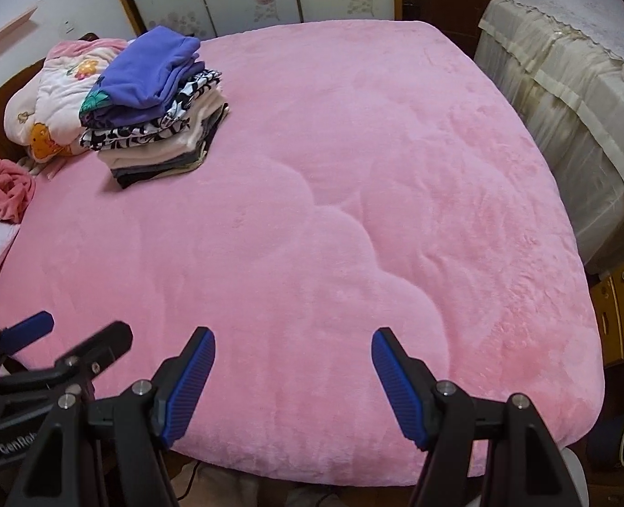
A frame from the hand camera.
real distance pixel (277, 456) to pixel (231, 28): 243.6 centimeters.
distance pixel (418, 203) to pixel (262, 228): 26.6 centimeters.
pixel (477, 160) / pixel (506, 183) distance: 7.6 centimeters.
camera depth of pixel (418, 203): 44.8 centimeters.
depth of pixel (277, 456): 29.7 centimeters.
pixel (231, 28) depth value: 156.8 centimeters.
